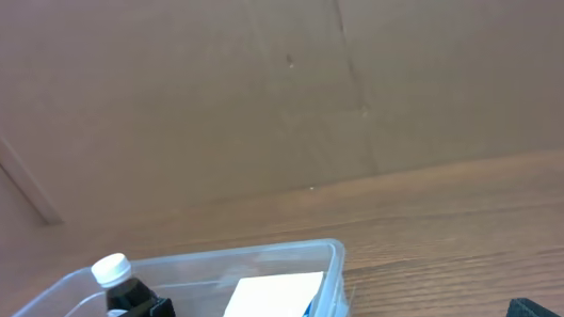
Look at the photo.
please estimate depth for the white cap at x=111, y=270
331 millimetres
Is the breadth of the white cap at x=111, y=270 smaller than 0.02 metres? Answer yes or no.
no
